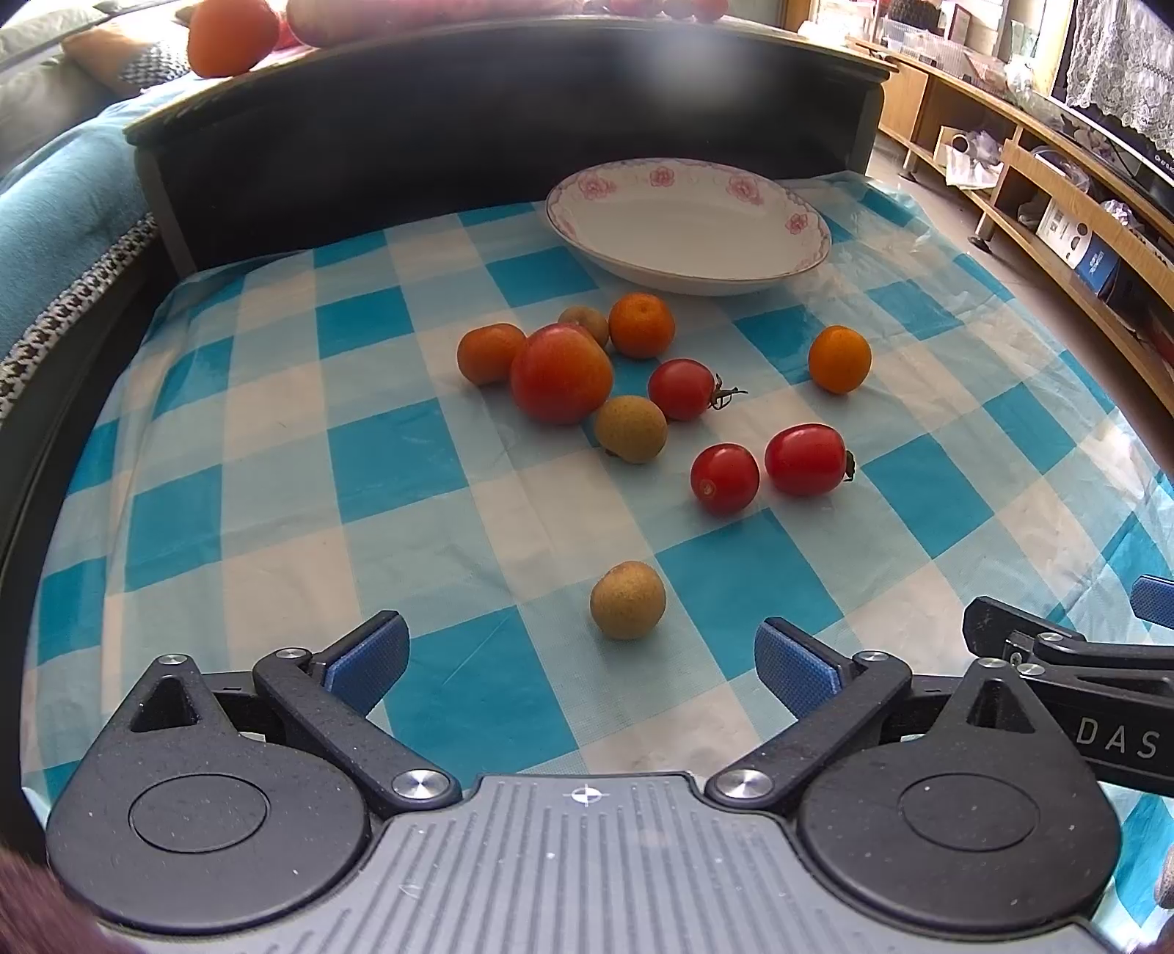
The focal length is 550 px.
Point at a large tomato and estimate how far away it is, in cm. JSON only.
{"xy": [560, 373], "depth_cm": 22.0}
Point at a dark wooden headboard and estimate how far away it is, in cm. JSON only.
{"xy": [441, 125], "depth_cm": 31.9}
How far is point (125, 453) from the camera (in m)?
0.25
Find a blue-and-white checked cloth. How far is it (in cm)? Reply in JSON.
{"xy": [412, 456], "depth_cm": 23.1}
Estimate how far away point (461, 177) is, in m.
0.35
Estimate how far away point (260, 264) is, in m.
0.34
